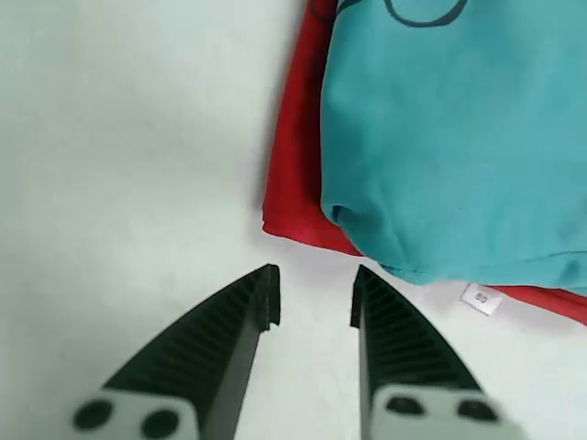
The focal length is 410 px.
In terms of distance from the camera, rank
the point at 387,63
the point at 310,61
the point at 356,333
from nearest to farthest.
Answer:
1. the point at 387,63
2. the point at 310,61
3. the point at 356,333

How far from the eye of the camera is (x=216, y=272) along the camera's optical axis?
187 mm

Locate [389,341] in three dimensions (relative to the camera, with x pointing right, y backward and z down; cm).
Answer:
(2.0, -9.8, 2.9)

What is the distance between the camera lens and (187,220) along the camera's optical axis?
183 millimetres

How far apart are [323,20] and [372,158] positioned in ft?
0.203

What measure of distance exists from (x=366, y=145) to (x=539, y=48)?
0.058 metres

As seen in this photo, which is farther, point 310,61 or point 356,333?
point 356,333

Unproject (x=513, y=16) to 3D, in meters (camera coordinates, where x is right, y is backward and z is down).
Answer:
(0.062, -0.122, -0.060)

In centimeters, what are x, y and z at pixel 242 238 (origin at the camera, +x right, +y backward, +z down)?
(-2.7, -18.4, 0.8)

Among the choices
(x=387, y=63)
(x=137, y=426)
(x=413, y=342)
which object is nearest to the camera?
(x=137, y=426)

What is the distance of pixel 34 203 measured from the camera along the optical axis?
0.183 m

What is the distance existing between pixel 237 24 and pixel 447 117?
94 mm

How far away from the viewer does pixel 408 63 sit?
127 millimetres

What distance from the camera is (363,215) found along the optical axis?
14.0 cm

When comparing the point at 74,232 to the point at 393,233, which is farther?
the point at 74,232

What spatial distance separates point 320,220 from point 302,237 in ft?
0.034

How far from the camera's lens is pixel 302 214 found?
16.7 cm

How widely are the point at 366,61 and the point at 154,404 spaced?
0.110 metres

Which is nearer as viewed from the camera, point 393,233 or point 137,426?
point 137,426

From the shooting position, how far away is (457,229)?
13.7 centimetres

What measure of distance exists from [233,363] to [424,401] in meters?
0.042

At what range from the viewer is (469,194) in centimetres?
13.3

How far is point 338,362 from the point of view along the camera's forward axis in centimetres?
19.5
